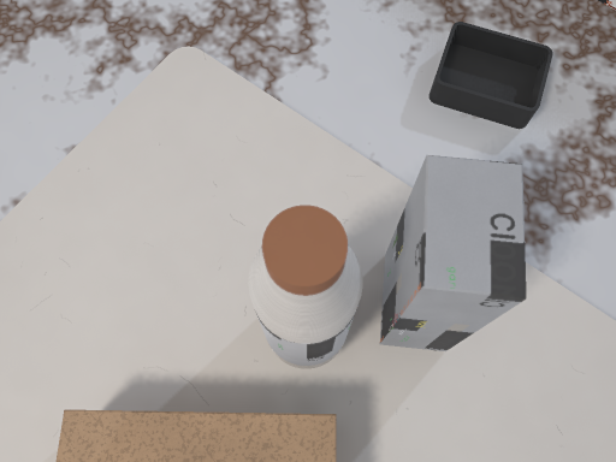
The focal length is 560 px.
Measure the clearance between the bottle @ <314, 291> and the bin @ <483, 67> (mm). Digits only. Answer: 157
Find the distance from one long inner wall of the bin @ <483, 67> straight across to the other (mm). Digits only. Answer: 50
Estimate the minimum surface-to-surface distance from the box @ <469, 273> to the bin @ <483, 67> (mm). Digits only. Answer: 110
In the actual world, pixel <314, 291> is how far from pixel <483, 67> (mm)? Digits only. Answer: 276
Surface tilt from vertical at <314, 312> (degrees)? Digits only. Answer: 21
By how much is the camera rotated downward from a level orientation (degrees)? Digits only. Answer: 70
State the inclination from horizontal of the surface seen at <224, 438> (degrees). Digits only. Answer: 0
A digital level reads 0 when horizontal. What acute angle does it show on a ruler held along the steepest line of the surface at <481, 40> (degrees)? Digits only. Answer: 90
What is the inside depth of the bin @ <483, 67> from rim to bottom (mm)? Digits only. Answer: 20
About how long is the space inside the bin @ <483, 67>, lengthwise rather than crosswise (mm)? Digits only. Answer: 65
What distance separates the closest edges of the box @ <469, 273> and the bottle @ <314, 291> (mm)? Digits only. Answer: 20
